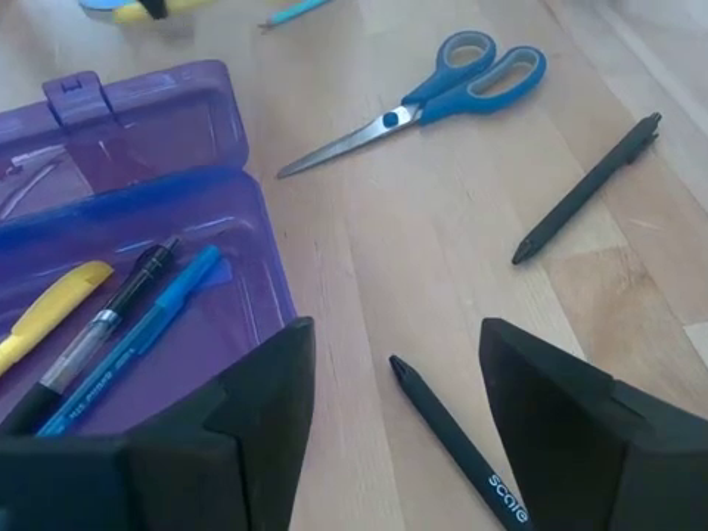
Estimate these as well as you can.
- How far to the left or right of where the gripper is pointing is the yellow pen at (83, 279)? Use centimetres. Tell me briefly.
- For the yellow pen at (83, 279): 14.8 cm left.
- Which is closer to the manipulator's fingertips, the scissors or the dark pen at (33, 410)? Tell me briefly.
- The dark pen sits closer.
- Which direction along each gripper axis, and how far, to get the fingertips on the black pen at (636, 140)? Use centimetres. Tell me briefly.
- To get to the black pen at (636, 140): 15.0 cm right, 2.7 cm up and 19.0 cm forward.
- Tell me if the tool tip is pointed at the blue pen at (148, 329) with no more than 5 cm of miss. Write 1 for yes and 0 for no.
- 0
